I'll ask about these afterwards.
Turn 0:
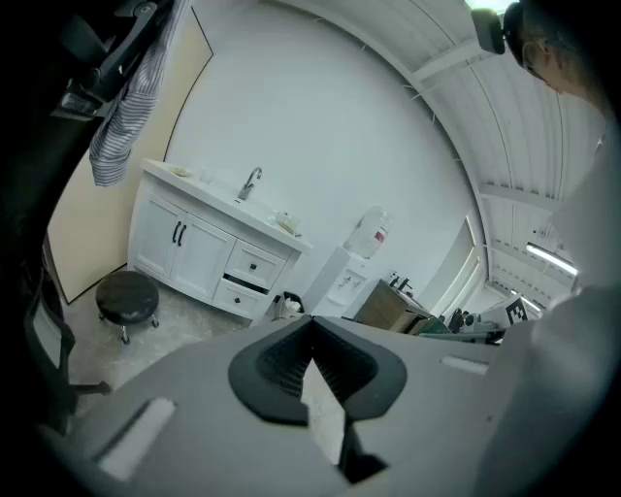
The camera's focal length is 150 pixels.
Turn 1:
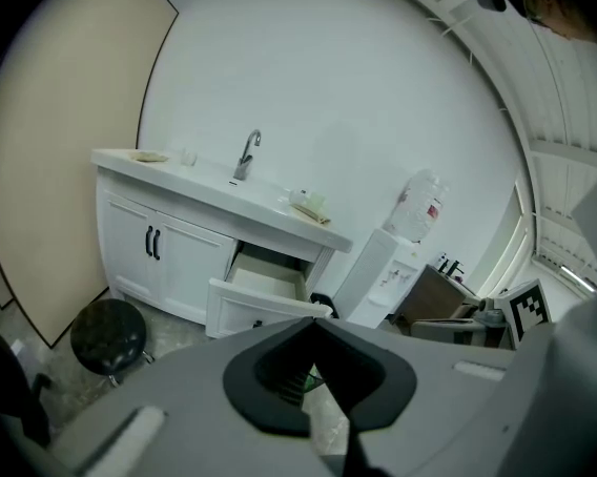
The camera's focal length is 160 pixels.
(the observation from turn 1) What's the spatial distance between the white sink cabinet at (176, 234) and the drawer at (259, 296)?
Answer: 38.0 centimetres
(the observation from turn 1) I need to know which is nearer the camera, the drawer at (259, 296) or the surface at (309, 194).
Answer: the drawer at (259, 296)
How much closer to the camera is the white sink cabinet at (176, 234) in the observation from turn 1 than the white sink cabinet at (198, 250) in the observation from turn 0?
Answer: 19.0 centimetres
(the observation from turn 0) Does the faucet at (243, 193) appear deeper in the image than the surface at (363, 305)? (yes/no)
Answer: no
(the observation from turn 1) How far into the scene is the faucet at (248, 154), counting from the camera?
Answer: 76.5 centimetres
